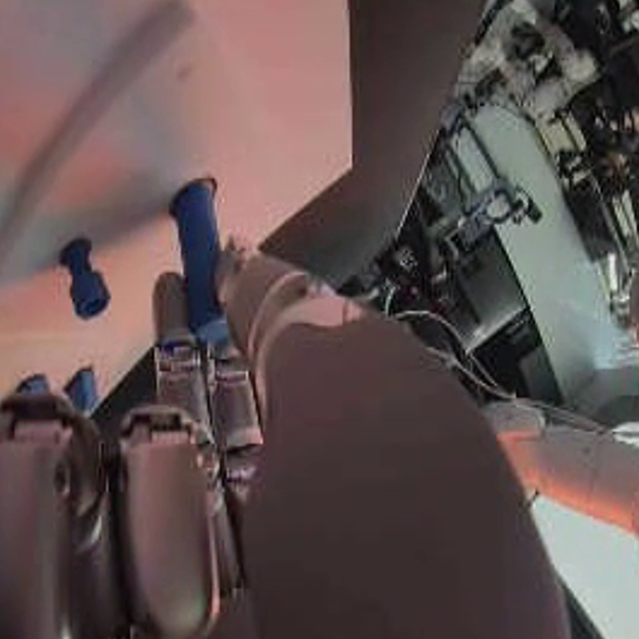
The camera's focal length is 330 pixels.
(1) Is the surface at [387, 121] further away from the camera than the surface at [179, 148]?
A. Yes
B. No
Solution: A. Yes
(2) Depth to the blue peg at [196, 249], please.
A. 23.8 cm
B. 12.2 cm
Solution: B. 12.2 cm
(3) Compute the depth of the surface at [42, 377] in camera coordinates.
A. 18.5 cm
B. 13.0 cm
C. 37.3 cm
D. 26.2 cm
Solution: B. 13.0 cm
(4) For the surface at [526, 430] and the surface at [71, 143], whose distance to the camera is larger?
A. the surface at [71, 143]
B. the surface at [526, 430]
Solution: B. the surface at [526, 430]
(5) Need depth of the surface at [39, 148] from the camera.
A. 28.9 cm
B. 13.6 cm
C. 6.4 cm
Solution: C. 6.4 cm
(6) How far apart, point to point, are the blue peg at [196, 249] and the surface at [39, 148]?
A. 10.1 cm
B. 6.6 cm
Solution: B. 6.6 cm
(7) Along the viewing direction, how far away is the surface at [88, 203]?
A. 12.8 cm
B. 8.9 cm
Solution: B. 8.9 cm
(8) What is the Euclidean distance between the surface at [387, 121] and the surface at [71, 143]?
A. 7.2 cm
B. 19.0 cm
C. 4.4 cm
D. 11.7 cm
Solution: B. 19.0 cm
